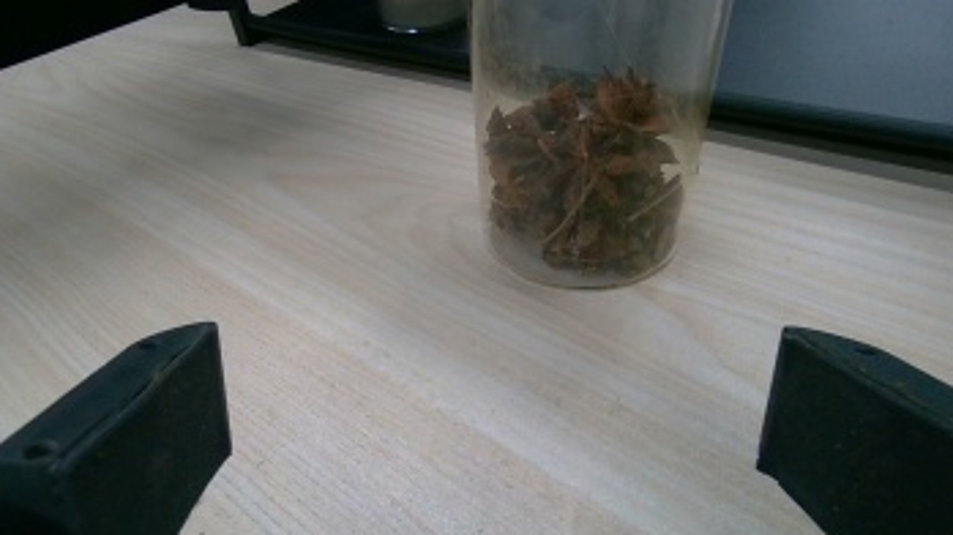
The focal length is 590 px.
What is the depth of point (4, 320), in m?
0.198
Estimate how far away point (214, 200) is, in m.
0.240
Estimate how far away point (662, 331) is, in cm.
16.5
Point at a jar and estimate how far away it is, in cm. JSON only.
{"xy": [596, 53], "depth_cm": 14.0}
